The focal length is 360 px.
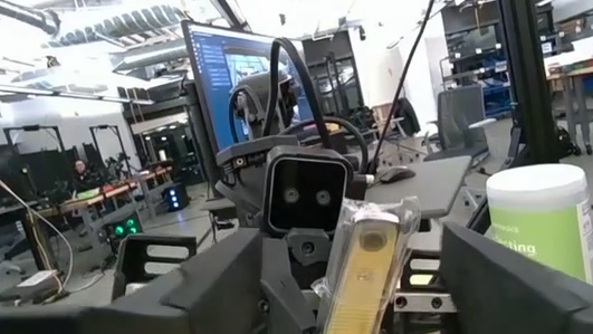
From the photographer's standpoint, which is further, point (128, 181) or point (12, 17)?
point (128, 181)

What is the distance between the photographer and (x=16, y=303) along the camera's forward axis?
3612mm

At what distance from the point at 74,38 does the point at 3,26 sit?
0.640m

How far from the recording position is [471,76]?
5.148 m

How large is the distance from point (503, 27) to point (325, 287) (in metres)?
0.509

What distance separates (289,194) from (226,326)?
13.4cm

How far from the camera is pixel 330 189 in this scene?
0.210 metres

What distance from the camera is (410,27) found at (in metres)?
5.262

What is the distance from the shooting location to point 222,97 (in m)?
1.109

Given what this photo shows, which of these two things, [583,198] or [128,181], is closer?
[583,198]

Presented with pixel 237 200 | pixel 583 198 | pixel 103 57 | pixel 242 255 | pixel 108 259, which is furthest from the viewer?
pixel 103 57

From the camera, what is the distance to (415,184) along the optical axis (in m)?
1.056

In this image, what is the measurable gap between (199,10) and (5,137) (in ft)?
9.746

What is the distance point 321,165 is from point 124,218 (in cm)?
505.7

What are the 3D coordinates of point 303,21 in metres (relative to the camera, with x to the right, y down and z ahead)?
(0.103, -2.084, 5.205)

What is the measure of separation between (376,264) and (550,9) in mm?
5867

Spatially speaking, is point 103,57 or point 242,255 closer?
point 242,255

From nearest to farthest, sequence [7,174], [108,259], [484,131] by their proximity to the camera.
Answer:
[484,131]
[7,174]
[108,259]

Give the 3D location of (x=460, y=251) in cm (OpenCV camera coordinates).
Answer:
(4.2, 2.2, 9.0)

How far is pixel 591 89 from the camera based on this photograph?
3667 mm

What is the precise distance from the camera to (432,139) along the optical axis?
3.824m

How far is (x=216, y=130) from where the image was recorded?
1.085m

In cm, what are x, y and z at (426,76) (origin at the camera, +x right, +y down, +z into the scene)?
(189.2, -131.9, 517.6)
